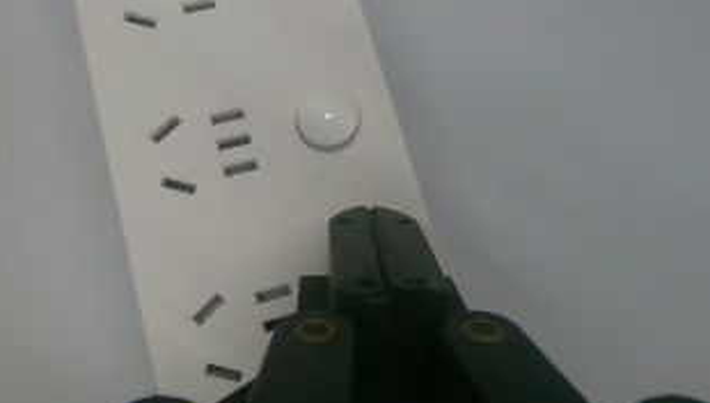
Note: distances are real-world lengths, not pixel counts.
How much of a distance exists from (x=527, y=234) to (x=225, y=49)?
98 millimetres

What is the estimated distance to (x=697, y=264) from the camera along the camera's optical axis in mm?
156

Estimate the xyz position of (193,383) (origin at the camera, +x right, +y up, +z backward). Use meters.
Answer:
(-0.033, -0.037, -0.098)

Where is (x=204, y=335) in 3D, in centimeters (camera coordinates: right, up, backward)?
(-3.1, -2.8, -10.0)

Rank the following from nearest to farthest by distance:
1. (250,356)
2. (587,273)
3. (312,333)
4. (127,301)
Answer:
1. (312,333)
2. (250,356)
3. (127,301)
4. (587,273)

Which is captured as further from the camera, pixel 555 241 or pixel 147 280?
pixel 555 241

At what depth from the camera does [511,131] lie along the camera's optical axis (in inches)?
6.13

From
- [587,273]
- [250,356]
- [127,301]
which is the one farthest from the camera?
[587,273]

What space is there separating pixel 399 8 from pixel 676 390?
0.14 meters

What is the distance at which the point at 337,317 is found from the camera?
7.2 centimetres

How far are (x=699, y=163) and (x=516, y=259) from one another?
70 mm

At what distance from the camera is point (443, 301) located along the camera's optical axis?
0.07 meters

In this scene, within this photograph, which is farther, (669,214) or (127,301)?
(669,214)

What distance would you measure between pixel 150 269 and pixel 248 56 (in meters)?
0.05

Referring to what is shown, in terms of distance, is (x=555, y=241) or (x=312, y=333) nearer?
(x=312, y=333)

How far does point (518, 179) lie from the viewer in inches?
6.00

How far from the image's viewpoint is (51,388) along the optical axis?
121 millimetres

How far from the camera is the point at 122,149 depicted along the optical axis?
107 millimetres

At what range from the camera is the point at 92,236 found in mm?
131

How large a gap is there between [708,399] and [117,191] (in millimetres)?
168

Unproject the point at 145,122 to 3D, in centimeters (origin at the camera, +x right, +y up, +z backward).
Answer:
(-4.7, 1.8, -10.8)

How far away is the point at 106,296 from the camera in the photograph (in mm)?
128

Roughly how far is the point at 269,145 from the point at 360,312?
52 millimetres
